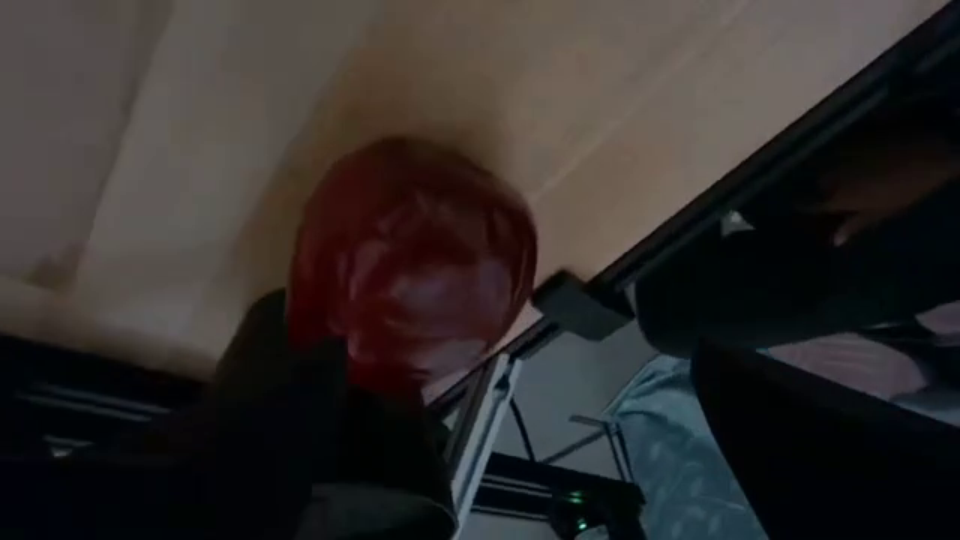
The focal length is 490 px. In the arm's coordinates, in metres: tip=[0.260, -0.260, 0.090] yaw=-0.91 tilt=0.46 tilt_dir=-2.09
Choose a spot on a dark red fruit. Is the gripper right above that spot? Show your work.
Dark red fruit: at (413, 257)
Where the gripper would land: (494, 246)
Error right in the image ~ -0.023 m
Error up in the image ~ 0.004 m
Image right, in the arm's axes = (cos(yaw), sin(yaw)) = (cos(-0.91), sin(-0.91)) = (0.614, -0.790)
Image up, in the arm's axes = (-sin(yaw), cos(yaw)) = (0.790, 0.614)
Move = error right * image right + error up * image up = -0.023 * (0.614, -0.790) + 0.004 * (0.790, 0.614) = (-0.011, 0.021) m
Target = tip + move = (0.260, -0.260) + (-0.011, 0.021) = (0.249, -0.239) m
Distance to move = sqrt((-0.011)**2 + 0.021**2) = 0.024 m
Lined up (within 0.02 m)? 0.024 >= 0.02, so no
